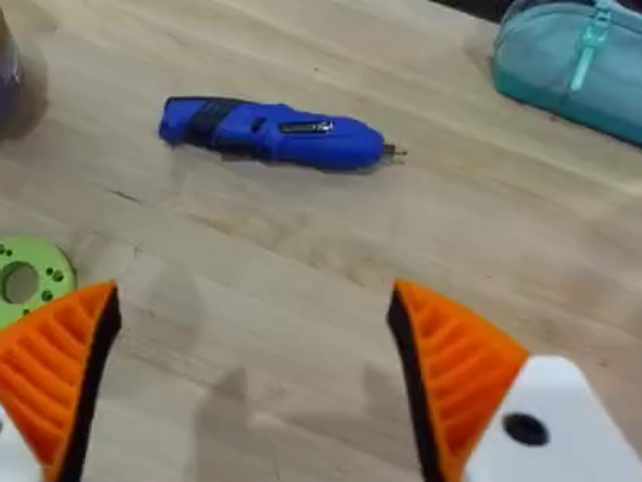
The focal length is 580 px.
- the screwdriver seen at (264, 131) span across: 5.1 centimeters
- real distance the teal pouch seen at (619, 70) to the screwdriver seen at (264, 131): 32.9 centimeters
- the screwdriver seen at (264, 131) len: 22.8 centimeters
